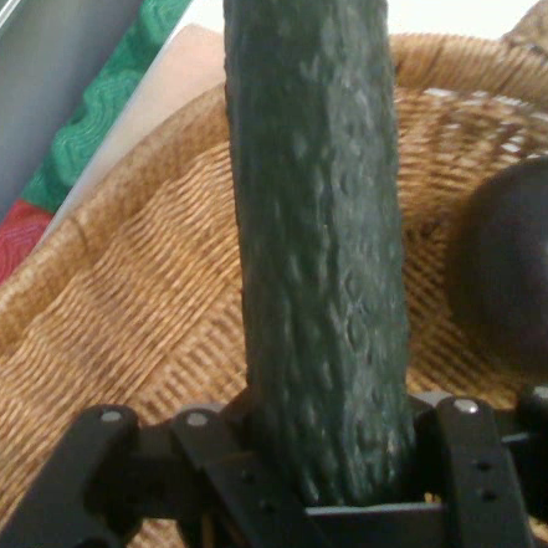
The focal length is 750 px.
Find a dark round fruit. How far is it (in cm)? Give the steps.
Position in the image: (503, 249)
Edge pixels: (503, 170), (503, 356)
Span in the image = 356 - 170 = 186 px
Real span ≈ 6.5 cm
Distance from the camera = focal length * real span / span in the image = 750 * 6.5 / 186 = 26.2 cm
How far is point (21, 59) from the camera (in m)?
0.59
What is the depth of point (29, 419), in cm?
28.5
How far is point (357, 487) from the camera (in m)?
0.13
